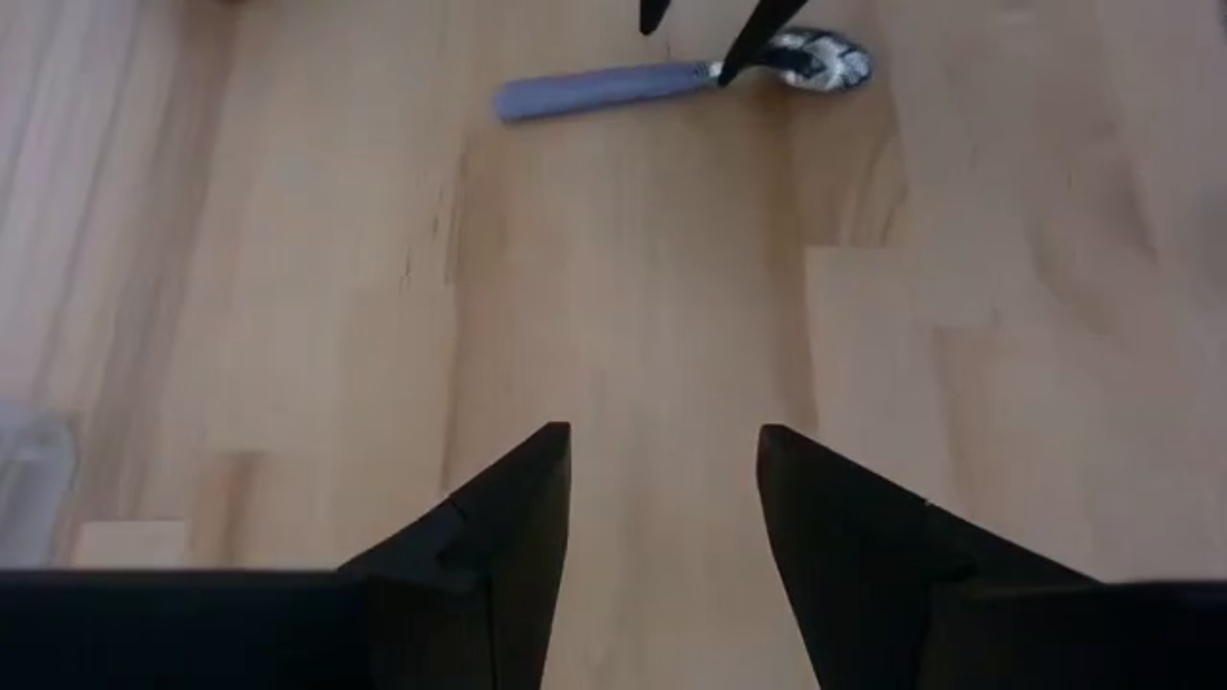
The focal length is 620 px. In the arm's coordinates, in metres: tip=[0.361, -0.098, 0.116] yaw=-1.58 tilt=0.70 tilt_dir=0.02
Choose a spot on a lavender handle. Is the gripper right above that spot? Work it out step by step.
Lavender handle: pixel (543, 96)
Where the gripper would land: (656, 520)
Error right in the picture ≈ -0.045 m
Error up in the picture ≈ 0.171 m
Picture right, in the arm's axes = (cos(yaw), sin(yaw)) = (cos(-1.58), sin(-1.58)) = (-0.009, -1.000)
Picture up, in the arm's axes = (-sin(yaw), cos(yaw)) = (1.000, -0.009)
Move = error right * picture right + error up * picture up = -0.045 * (-0.009, -1.000) + 0.171 * (1.000, -0.009) = (0.171, 0.043) m
New position = tip + move = (0.361, -0.098) + (0.171, 0.043) = (0.532, -0.055) m
Distance to move = sqrt(0.171^2 + 0.043^2) = 0.176 m
Lined up (within 0.02 m)? 0.176 >= 0.02, so no
